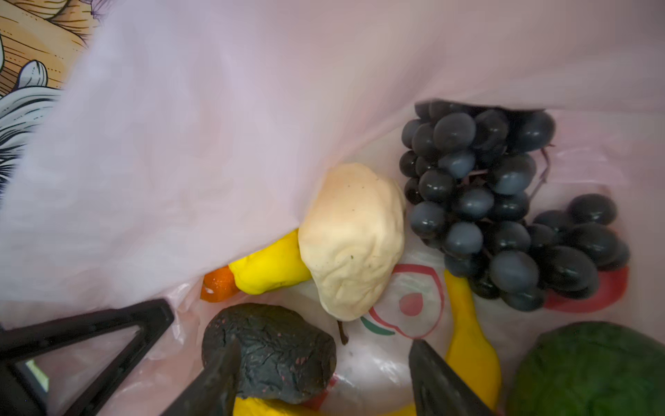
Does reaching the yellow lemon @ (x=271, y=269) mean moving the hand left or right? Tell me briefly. From what I can see, left.
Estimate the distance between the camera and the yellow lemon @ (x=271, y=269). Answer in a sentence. The camera is 14.5 cm from the yellow lemon @ (x=271, y=269).
